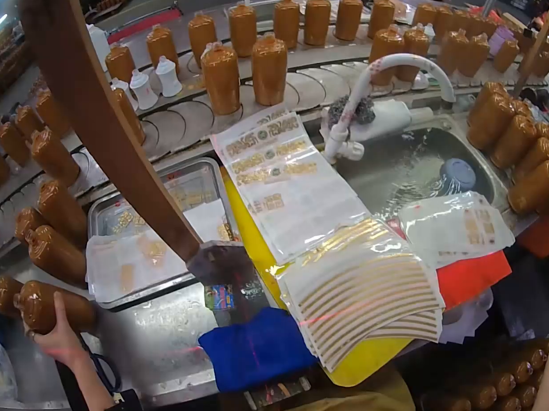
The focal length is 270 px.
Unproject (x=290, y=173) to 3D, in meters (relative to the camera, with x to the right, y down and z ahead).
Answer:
(0.032, -0.067, 0.571)

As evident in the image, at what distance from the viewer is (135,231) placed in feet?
1.77

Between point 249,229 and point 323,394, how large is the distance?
0.35 meters

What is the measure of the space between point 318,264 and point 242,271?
0.14 meters

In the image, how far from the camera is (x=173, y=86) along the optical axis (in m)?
0.68

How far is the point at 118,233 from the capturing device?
54.0 centimetres

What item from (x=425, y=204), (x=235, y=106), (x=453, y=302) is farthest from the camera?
(x=235, y=106)

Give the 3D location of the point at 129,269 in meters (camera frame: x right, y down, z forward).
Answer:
(-0.301, 0.122, 0.491)

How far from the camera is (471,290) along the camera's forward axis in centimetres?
41.7

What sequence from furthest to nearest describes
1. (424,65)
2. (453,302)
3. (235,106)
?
1. (235,106)
2. (453,302)
3. (424,65)

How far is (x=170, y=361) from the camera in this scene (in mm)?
414

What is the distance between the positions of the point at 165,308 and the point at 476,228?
0.67 m

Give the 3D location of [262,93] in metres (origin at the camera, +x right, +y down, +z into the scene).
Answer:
(-0.037, -0.278, 0.646)

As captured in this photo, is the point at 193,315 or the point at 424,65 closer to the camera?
the point at 424,65

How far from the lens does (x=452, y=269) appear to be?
0.44 m

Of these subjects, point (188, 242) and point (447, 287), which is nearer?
point (188, 242)

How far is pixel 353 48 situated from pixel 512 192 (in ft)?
2.24

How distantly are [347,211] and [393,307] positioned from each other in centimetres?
20.6

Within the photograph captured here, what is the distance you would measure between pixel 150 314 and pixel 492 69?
1.54 metres

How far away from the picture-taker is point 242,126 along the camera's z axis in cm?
59.3

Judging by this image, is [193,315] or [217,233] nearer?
[193,315]

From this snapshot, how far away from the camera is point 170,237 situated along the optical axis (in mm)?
334

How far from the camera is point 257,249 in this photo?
1.638 ft
